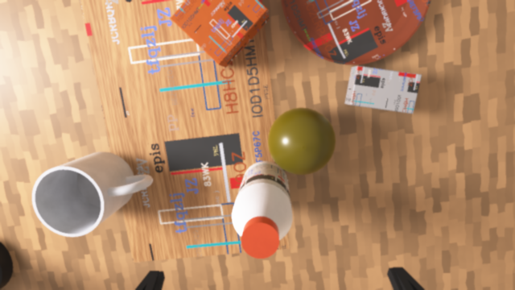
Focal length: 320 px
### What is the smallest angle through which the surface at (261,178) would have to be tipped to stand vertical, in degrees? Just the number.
0

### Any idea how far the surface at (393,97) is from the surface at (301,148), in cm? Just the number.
12.1

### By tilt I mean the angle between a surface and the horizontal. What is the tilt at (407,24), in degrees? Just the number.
24

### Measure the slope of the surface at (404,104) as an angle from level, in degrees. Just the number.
0

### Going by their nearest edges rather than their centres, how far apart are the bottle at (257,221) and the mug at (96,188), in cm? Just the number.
10.0

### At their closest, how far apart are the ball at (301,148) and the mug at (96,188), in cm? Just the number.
13.8

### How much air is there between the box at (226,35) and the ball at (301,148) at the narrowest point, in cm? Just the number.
8.2

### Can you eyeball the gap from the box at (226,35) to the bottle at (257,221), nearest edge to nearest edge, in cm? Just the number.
11.9

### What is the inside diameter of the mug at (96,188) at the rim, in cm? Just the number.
7.1

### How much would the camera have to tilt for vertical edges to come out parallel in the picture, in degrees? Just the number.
79

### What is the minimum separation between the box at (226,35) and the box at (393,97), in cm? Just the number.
10.9

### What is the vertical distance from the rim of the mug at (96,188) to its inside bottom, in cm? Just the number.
7.4

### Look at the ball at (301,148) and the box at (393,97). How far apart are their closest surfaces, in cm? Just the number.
3.0

